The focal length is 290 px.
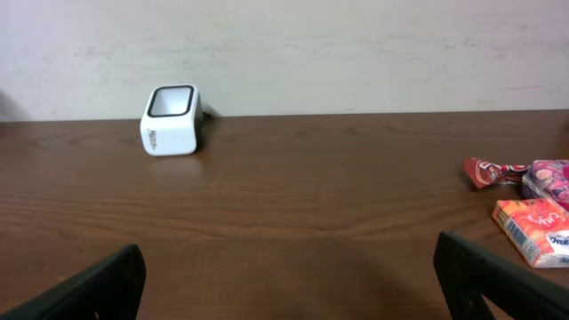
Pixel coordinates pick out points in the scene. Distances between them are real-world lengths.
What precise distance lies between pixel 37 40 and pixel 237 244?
595mm

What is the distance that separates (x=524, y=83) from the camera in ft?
1.835

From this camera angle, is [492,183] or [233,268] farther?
[492,183]

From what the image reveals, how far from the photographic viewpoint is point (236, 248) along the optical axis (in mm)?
314

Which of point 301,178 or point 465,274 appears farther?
point 301,178

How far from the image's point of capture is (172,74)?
58.2 centimetres

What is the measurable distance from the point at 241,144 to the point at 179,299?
0.967 feet

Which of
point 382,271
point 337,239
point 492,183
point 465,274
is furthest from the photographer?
point 492,183

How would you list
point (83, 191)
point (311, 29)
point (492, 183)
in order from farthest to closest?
point (311, 29), point (83, 191), point (492, 183)

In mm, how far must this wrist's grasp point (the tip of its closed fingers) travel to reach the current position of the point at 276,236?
236

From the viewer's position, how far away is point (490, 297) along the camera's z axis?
0.231 feet

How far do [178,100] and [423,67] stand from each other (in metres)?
0.462

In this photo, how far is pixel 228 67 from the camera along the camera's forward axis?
0.570 meters

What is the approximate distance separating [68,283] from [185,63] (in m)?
0.566

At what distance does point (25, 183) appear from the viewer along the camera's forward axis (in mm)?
437

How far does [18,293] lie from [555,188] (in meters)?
0.557

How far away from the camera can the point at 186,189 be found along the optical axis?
40.6 cm

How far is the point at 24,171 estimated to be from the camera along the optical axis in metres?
0.468

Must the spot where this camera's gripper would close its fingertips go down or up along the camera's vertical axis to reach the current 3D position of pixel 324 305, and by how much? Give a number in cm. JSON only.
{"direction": "down", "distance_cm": 9.5}

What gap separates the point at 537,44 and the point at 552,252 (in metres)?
0.454

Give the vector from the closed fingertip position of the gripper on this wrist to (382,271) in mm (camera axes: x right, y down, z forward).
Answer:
(99, 75, 185)

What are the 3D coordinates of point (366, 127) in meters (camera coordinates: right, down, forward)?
(0.163, -0.060, 0.552)

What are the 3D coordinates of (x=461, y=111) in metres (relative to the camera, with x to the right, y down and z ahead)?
(0.374, -0.098, 0.595)

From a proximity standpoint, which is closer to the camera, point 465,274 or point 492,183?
point 465,274

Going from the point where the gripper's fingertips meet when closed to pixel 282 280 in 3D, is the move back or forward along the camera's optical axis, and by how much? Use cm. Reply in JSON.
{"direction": "forward", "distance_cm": 18.2}

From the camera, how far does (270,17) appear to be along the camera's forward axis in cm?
52.1

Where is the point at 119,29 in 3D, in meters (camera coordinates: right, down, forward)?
(-0.308, -0.245, 0.543)
